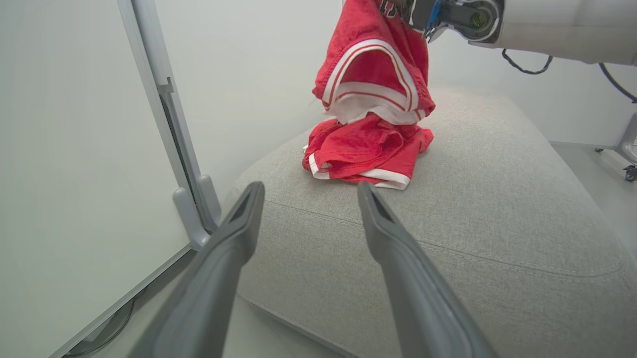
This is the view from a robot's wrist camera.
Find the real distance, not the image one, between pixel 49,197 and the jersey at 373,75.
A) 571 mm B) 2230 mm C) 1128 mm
A
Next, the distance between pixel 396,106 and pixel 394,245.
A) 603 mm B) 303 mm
B
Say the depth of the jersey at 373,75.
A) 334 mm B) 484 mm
A
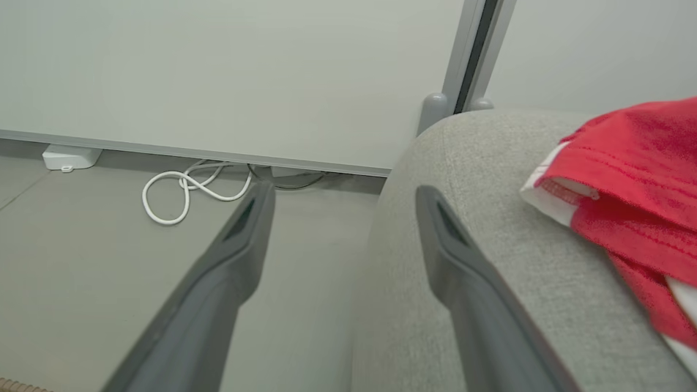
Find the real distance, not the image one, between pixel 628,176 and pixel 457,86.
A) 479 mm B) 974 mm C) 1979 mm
A
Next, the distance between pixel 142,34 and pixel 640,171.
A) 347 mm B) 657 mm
B
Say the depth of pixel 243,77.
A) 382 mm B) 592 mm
B
